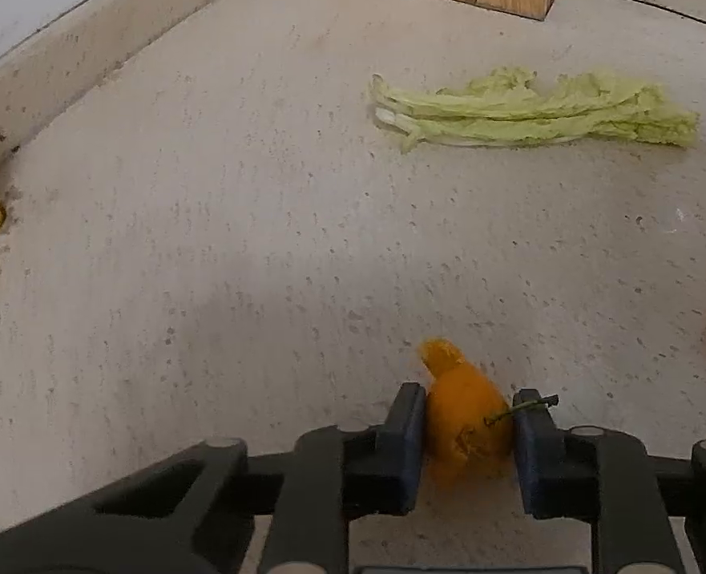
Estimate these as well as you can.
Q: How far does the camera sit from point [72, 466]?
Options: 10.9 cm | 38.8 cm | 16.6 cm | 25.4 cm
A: 16.6 cm
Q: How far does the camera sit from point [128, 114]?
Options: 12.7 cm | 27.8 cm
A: 27.8 cm
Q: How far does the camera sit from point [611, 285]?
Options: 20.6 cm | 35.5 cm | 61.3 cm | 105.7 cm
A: 20.6 cm
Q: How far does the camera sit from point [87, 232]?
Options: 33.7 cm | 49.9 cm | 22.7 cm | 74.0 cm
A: 22.7 cm
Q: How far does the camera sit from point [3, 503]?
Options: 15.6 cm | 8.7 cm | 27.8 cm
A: 15.6 cm
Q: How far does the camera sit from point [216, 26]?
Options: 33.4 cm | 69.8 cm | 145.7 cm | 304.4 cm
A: 33.4 cm
